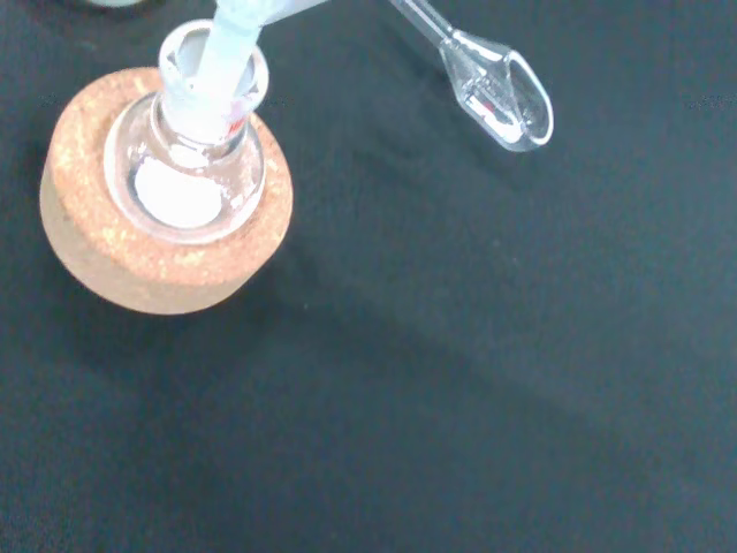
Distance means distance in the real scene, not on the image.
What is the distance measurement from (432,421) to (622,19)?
0.325 metres

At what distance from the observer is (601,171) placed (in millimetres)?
400

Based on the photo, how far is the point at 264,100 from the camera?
29.6cm

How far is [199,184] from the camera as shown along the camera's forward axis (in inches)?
8.73

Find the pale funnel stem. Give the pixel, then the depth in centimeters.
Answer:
(232, 35), 17.5 centimeters

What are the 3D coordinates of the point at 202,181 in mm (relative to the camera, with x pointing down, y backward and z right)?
(-30, -221, -53)

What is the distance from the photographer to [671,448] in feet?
1.153

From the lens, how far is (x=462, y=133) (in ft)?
1.154

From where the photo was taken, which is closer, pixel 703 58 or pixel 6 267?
pixel 6 267

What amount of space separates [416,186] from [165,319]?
0.135 meters

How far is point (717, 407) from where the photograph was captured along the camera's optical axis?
381mm

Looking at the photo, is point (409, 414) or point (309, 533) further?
point (409, 414)

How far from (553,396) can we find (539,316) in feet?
0.127

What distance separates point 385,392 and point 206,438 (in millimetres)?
74

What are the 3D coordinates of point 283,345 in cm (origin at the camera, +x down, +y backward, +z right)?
(2.5, -26.3, -3.3)

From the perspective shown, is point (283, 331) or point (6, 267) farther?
point (283, 331)

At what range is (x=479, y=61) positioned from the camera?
34.8 centimetres

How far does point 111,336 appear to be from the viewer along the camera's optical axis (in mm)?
232

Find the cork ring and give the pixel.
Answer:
[151, 259]
